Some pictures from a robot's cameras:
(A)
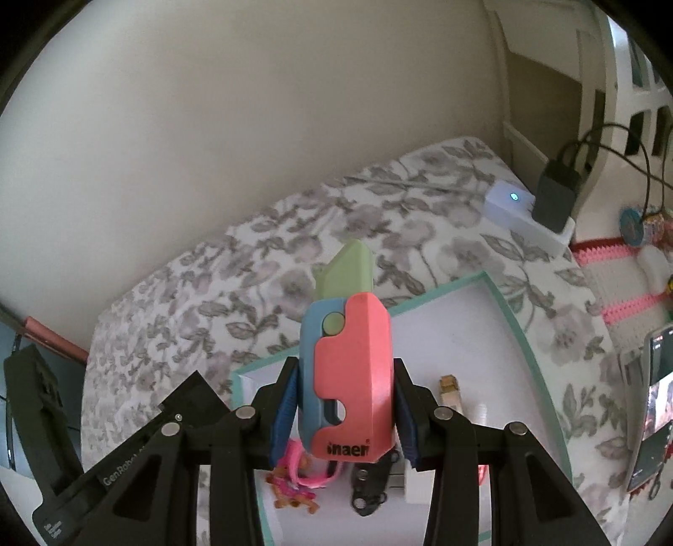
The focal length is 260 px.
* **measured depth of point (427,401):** 83 mm
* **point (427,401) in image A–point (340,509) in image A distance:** 194 mm
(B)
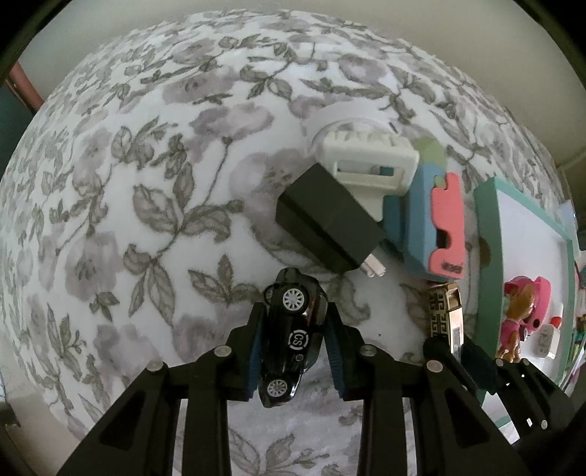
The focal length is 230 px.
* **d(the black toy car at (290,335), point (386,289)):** 74 mm
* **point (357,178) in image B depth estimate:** 118 mm
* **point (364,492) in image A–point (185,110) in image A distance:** 547 mm
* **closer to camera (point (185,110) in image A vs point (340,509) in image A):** Point (340,509) in image A
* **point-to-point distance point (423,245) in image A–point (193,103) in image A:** 414 mm
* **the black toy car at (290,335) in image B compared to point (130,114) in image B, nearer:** The black toy car at (290,335) in image B
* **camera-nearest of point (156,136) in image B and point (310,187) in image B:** Point (310,187) in image B
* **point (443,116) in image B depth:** 172 mm
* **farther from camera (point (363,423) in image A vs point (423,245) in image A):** Point (423,245) in image A
